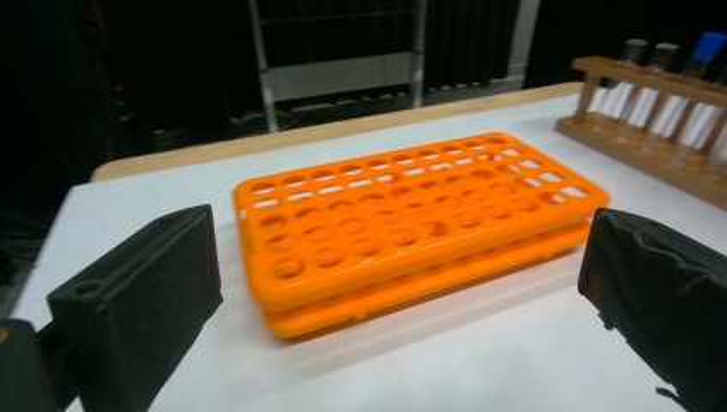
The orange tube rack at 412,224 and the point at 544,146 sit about 27.4 cm from each other.
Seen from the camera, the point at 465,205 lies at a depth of 24.8 cm.
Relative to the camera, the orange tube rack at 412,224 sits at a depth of 23.3 cm.
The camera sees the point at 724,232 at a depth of 29.4 cm.
